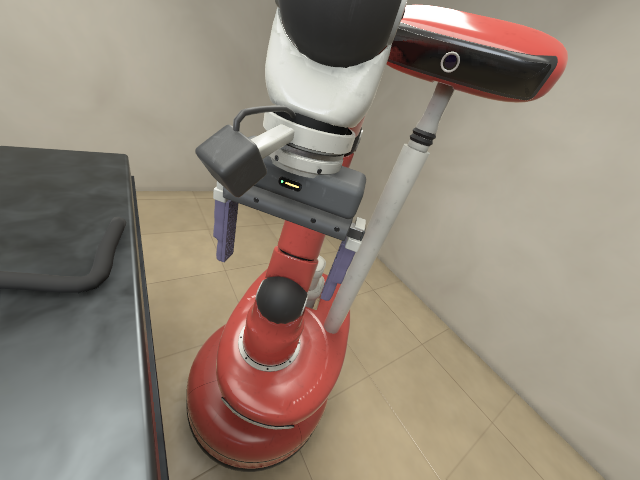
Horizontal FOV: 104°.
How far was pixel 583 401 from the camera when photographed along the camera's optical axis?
104.6 cm

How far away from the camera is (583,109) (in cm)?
95.5

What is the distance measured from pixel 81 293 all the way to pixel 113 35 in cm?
164.8

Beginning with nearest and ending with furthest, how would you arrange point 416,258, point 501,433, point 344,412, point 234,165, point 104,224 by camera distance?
point 234,165
point 104,224
point 344,412
point 501,433
point 416,258

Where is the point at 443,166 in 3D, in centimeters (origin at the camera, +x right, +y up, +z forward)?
(69.7, 41.5, 141.4)

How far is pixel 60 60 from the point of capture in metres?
1.23

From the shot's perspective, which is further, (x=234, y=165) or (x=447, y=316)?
(x=447, y=316)

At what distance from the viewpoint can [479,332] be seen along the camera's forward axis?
135.4cm

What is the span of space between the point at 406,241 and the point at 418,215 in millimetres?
194

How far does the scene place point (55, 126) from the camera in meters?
1.36

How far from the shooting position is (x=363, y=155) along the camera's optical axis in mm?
1900

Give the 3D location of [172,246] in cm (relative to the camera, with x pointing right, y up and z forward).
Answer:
(-83.2, -3.7, 141.4)

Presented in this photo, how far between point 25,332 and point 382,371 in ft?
3.85

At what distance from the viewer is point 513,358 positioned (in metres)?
1.24

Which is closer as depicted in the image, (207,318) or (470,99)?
(207,318)

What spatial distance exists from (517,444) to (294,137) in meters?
1.51

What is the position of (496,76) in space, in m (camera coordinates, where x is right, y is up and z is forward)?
(0.227, 0.210, 0.322)

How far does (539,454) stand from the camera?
40.49 inches

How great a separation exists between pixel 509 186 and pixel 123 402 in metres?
1.48

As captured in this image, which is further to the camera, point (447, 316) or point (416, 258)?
point (416, 258)

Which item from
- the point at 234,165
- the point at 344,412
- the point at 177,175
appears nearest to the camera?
the point at 234,165

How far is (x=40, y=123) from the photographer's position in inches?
52.05

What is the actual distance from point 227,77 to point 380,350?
1.87 meters
